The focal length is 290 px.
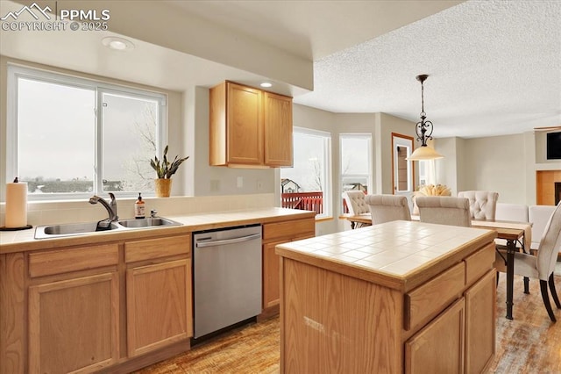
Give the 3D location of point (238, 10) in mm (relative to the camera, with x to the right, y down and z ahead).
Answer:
(-299, -1267, 2105)

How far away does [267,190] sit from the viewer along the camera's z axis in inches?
138

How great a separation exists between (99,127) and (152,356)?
6.43ft

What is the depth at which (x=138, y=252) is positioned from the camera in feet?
6.26

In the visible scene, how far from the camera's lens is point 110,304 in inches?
71.2

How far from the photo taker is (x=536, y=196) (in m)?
7.16

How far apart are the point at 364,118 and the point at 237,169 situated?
3066mm

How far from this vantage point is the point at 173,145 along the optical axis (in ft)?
9.98

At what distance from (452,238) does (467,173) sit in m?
8.47

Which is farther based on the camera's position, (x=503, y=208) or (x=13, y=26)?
(x=503, y=208)

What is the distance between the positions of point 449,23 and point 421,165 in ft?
21.3

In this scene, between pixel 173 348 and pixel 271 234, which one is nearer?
pixel 173 348

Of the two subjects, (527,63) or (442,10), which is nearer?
(442,10)

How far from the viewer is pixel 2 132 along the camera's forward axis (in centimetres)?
215

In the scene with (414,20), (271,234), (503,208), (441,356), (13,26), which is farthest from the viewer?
(503,208)

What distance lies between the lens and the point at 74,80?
8.21 feet

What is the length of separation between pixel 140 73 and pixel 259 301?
2.22 m

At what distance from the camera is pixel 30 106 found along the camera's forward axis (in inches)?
91.3

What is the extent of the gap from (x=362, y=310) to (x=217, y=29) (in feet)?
7.34

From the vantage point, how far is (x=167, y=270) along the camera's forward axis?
6.68 feet

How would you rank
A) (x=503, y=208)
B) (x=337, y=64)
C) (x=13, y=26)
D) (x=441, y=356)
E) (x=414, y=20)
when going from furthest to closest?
(x=503, y=208)
(x=337, y=64)
(x=414, y=20)
(x=13, y=26)
(x=441, y=356)

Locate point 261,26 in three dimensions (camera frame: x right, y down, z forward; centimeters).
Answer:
(-15, -127, 233)

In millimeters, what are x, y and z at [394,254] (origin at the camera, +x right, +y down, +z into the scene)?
(488, 288, 1261)
